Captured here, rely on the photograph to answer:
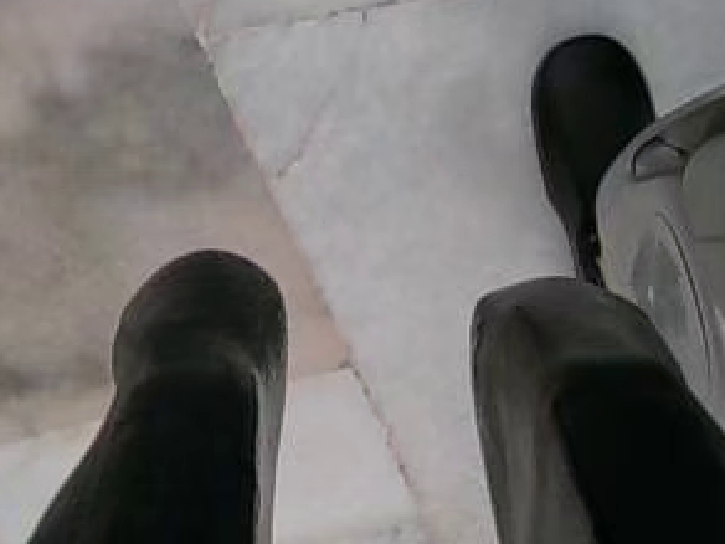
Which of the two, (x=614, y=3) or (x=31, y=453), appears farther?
(x=31, y=453)

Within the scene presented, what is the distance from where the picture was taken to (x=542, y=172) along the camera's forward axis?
61.0 cm

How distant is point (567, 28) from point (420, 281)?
17.5cm

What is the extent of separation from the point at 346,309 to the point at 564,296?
1.824 ft

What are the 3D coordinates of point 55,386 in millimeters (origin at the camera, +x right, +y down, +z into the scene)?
(-209, 78, 679)

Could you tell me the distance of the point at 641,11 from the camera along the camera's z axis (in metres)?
0.598

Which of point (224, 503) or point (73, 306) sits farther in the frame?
point (73, 306)

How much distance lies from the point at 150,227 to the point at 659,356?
0.591 metres

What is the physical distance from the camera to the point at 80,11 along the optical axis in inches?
24.63

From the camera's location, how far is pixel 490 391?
0.097 m

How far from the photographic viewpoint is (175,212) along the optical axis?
64.6 centimetres

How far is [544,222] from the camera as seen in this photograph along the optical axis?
624 mm

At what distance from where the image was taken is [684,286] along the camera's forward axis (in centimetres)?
31.7

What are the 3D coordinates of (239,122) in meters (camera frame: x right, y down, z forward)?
(-0.077, -0.093, 0.631)

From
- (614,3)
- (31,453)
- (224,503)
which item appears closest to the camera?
(224,503)

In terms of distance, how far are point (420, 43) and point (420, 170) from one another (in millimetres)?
76

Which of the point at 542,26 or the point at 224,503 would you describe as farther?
the point at 542,26

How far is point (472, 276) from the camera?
0.634 meters

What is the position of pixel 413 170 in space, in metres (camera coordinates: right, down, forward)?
(0.030, -0.062, 0.626)

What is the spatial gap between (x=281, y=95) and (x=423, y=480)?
0.262 m

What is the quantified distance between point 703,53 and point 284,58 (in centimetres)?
24.7

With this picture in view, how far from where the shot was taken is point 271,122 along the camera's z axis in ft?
2.063

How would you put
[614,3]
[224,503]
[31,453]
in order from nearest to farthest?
[224,503] → [614,3] → [31,453]
